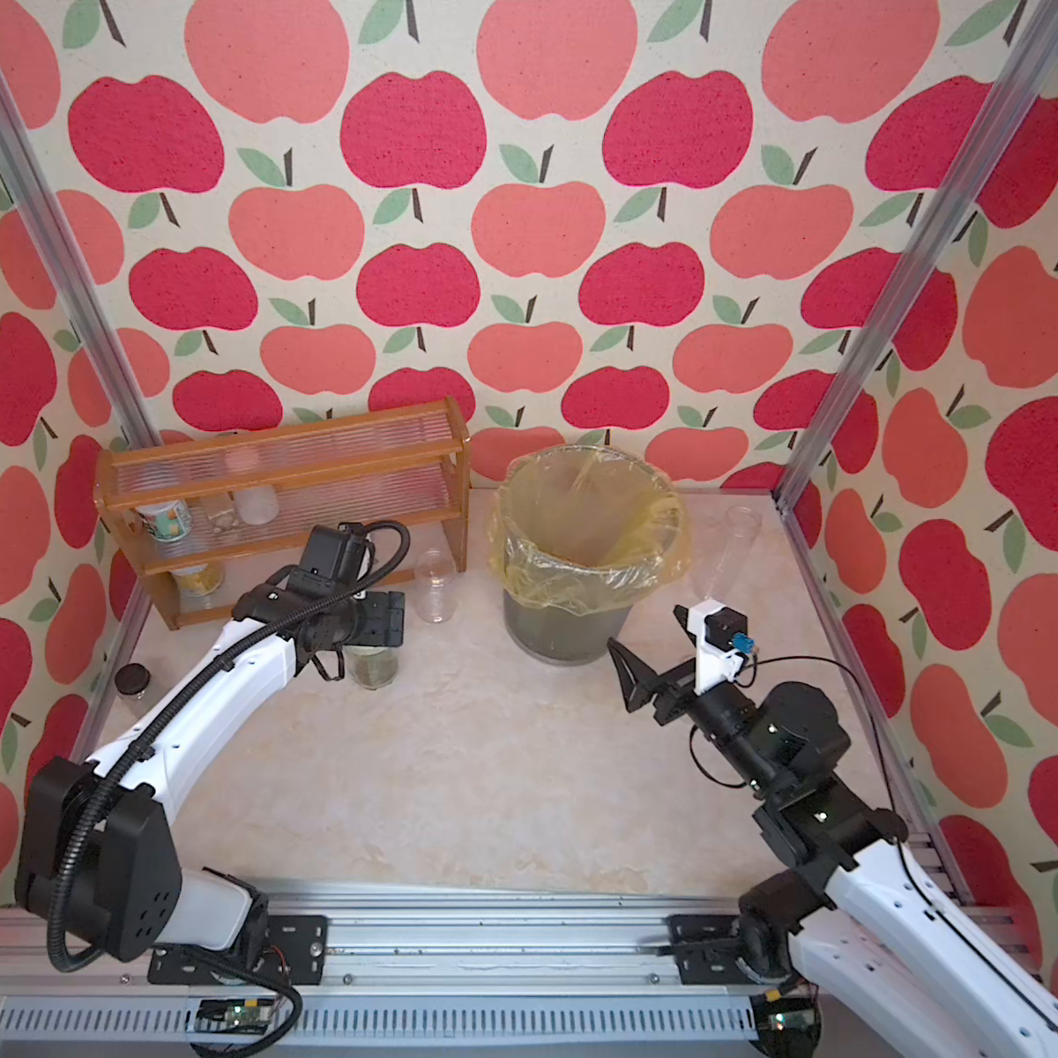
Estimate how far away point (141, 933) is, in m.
0.44
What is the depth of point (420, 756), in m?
0.91
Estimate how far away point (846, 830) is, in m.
0.56
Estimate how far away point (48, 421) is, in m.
0.89
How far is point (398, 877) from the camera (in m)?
0.81
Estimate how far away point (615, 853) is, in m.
0.83
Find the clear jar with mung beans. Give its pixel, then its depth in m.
(435, 569), 0.993 m
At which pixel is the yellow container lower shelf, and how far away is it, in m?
(202, 578), 1.034 m
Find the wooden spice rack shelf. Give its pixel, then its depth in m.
(176, 513), 0.930 m
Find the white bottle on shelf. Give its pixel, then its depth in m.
(257, 504), 0.971 m
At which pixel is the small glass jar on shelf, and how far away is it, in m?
(227, 526), 0.964 m
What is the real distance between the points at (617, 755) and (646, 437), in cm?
57.8
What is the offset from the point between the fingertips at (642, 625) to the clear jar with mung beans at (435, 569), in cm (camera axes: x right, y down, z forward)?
-23.9, -5.8, 25.8
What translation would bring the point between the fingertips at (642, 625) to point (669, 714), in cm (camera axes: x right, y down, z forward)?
0.8, 8.5, -6.5
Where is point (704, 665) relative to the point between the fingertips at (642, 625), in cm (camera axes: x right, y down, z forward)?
2.9, 2.7, -10.3
